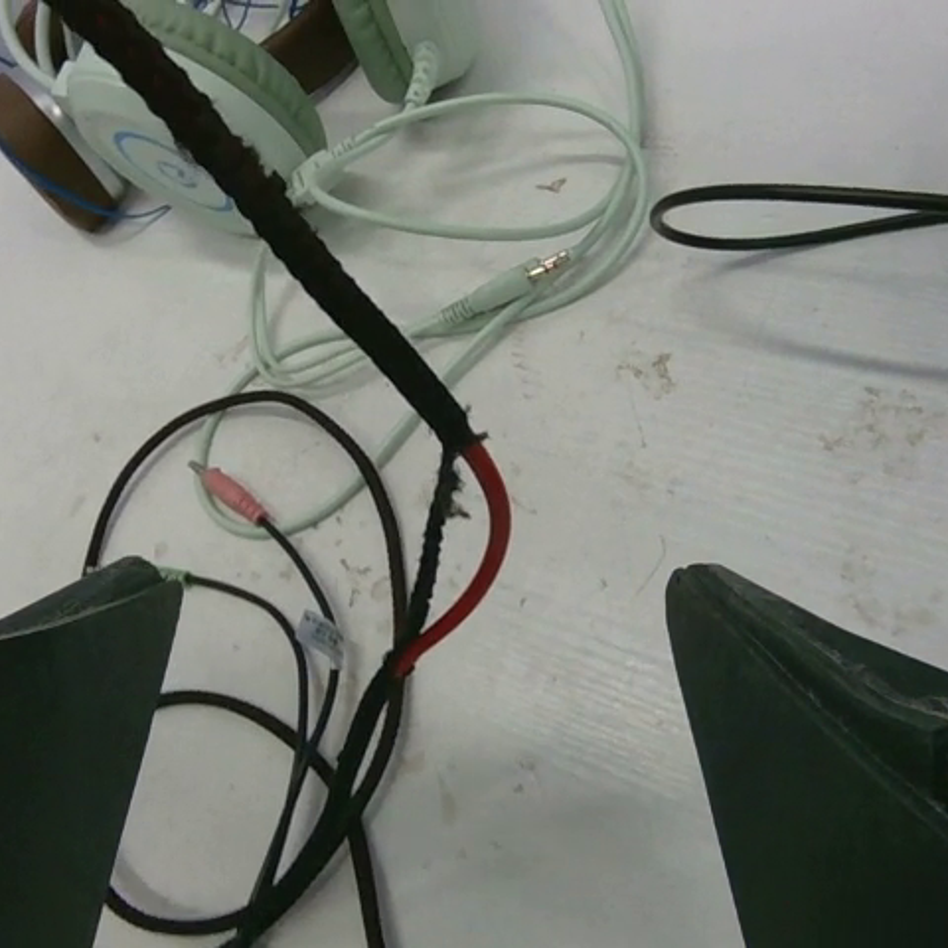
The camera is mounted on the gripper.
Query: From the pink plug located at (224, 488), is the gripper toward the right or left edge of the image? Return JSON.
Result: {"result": "right"}
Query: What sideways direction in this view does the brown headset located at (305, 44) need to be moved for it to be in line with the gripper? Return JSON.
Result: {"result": "right"}
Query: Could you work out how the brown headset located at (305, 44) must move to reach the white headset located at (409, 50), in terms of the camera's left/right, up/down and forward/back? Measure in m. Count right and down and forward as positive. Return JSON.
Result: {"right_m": 0.050, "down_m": 0.037, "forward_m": -0.069}
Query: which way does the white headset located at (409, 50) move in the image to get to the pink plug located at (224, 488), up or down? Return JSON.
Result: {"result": "down"}
